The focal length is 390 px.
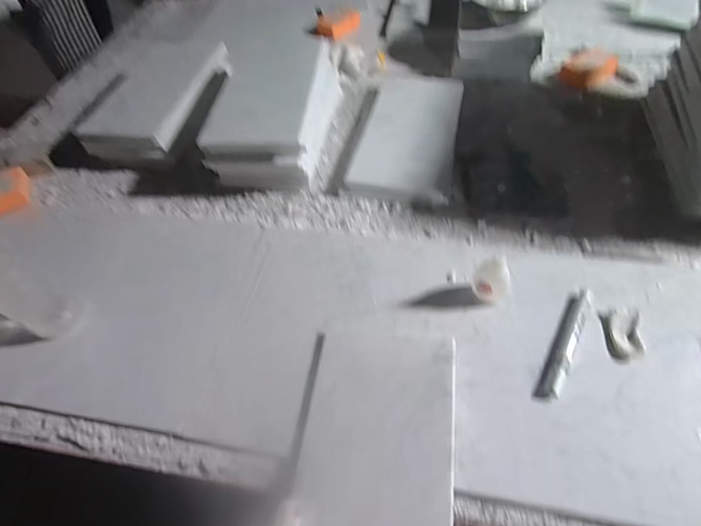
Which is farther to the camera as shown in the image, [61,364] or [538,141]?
[538,141]

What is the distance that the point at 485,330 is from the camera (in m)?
0.475

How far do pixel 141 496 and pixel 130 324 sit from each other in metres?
0.690

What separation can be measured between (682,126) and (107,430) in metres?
0.913

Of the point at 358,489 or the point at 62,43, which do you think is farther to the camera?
the point at 62,43

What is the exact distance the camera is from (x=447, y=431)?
390mm

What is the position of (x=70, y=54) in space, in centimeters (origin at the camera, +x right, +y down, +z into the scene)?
(-95.2, -71.0, 134.8)

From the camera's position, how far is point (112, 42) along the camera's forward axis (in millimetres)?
1066

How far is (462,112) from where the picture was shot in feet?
2.455

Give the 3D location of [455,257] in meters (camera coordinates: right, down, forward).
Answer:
(0.144, -0.007, 0.542)

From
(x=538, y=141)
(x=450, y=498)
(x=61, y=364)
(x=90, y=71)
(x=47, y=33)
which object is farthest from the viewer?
(x=47, y=33)

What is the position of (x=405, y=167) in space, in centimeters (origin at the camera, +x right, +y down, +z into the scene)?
(9.0, -15.5, 64.1)

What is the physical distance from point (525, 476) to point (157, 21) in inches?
53.88

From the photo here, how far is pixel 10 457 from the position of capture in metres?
1.247

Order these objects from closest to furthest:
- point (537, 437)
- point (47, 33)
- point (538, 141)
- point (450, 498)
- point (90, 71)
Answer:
point (450, 498), point (537, 437), point (538, 141), point (90, 71), point (47, 33)

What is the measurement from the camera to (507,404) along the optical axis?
42.7 cm

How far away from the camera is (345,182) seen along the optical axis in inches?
24.86

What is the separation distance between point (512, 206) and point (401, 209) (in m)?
0.168

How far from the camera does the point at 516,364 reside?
1.468ft

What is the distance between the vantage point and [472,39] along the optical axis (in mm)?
772

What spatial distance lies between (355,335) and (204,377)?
191 mm

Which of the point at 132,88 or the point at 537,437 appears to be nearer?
the point at 537,437

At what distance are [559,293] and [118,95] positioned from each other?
811 mm
